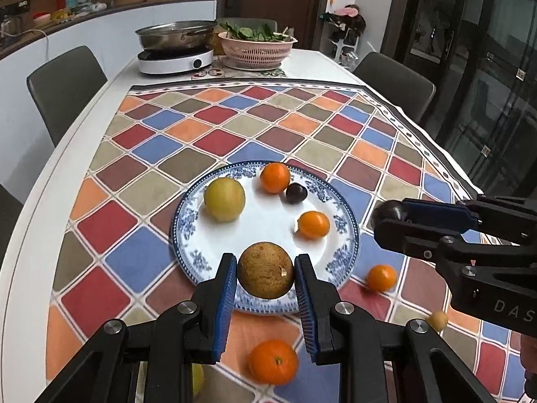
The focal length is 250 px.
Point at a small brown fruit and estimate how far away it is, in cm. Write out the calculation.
Location: (264, 273)
Edge pixels: (237, 270), (293, 270)
Apparent span = 293 − 237 = 56 px
Actual span ≈ 2.6 cm
Depth = focal length × actual span ÷ apparent span = 250 × 2.6 ÷ 56 = 11.6 cm
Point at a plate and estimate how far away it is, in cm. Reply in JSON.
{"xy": [201, 239], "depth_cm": 26.5}
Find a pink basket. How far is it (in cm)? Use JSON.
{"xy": [248, 53], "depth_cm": 62.9}
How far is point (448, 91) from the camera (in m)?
1.159
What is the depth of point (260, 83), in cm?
62.6
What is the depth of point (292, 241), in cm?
28.0
